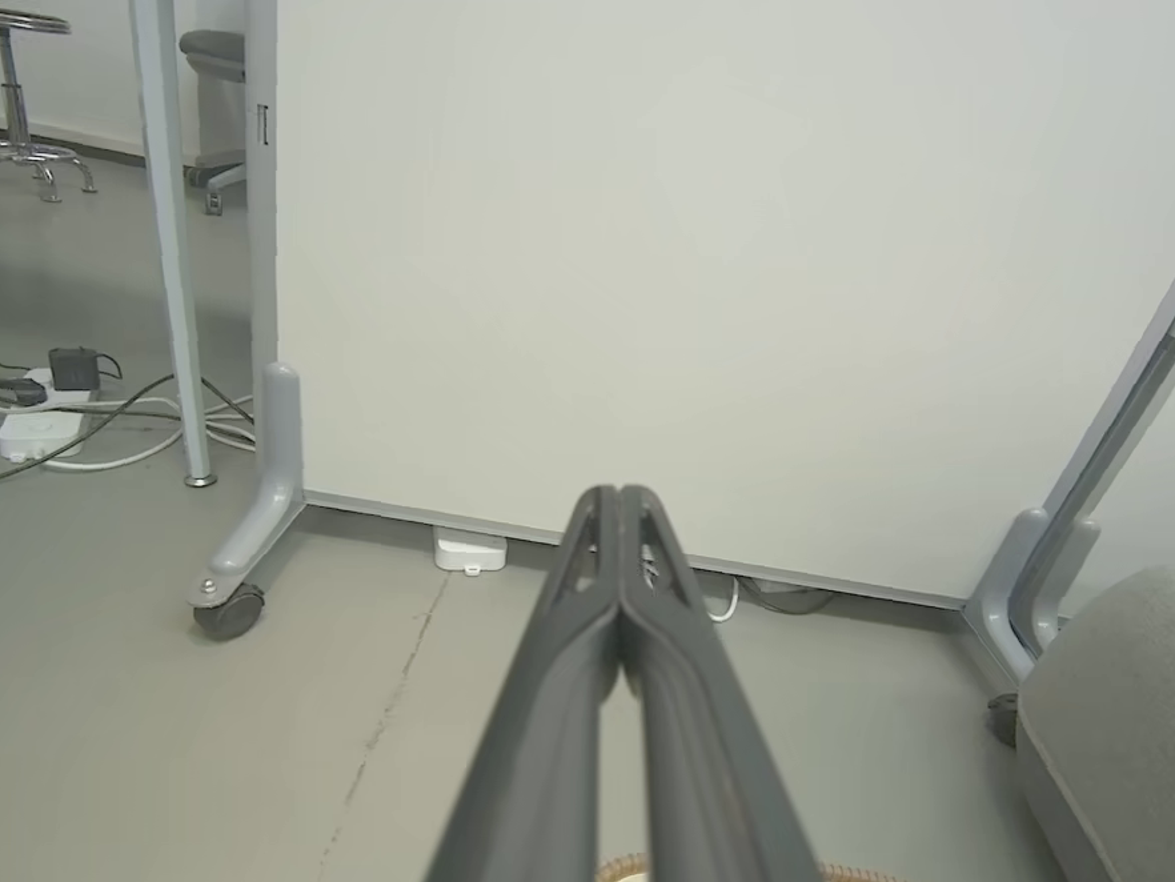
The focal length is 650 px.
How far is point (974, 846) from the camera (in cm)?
67.1
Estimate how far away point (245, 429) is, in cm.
108.7
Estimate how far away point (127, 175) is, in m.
2.48
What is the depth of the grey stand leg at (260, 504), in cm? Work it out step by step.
True size ≈ 29.0 cm
Opposite edges: (216, 638), (299, 392)
Size in pixels = √((299 − 216)² + (638 − 392)²) = 260 px
Distance from the camera = focal length × true size ÷ size in pixels = 650 × 29.0 ÷ 260 = 72.5 cm
